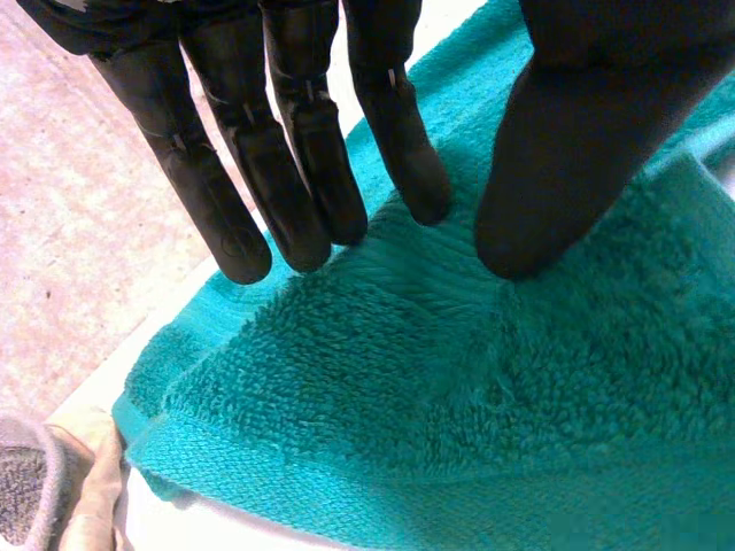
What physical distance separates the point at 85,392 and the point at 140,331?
0.290ft

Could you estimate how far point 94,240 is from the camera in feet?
1.79

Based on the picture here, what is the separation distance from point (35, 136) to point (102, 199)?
9.4 centimetres

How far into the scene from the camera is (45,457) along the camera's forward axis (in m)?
0.21

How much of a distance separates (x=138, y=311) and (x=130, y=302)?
0.01m

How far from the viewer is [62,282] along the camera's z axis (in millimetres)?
531

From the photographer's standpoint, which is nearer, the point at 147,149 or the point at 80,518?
the point at 80,518

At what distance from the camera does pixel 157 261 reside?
0.58 metres

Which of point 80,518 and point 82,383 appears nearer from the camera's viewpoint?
point 80,518

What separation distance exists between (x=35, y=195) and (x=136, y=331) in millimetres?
193

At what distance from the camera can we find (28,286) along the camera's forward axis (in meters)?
0.51

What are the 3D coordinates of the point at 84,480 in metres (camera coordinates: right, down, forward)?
(-0.126, 0.089, 0.197)

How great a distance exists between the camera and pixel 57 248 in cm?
52.6

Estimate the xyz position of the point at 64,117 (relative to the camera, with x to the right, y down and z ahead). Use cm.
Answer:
(-35.6, -19.0, 52.3)

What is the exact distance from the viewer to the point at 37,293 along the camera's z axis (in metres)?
0.52

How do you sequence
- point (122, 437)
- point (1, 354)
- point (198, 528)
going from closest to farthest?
point (198, 528), point (122, 437), point (1, 354)

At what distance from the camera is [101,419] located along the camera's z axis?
10.37 inches

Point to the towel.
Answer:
(459, 402)
